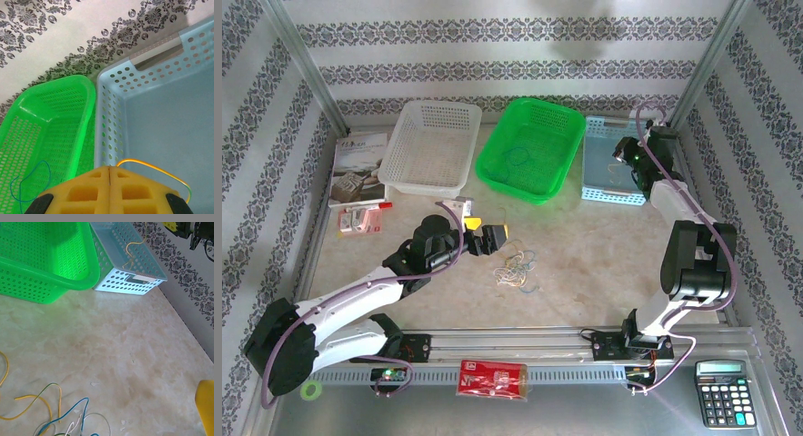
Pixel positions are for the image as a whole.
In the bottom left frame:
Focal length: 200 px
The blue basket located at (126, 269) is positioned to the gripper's right.
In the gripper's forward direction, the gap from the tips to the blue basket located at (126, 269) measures 33.9cm.
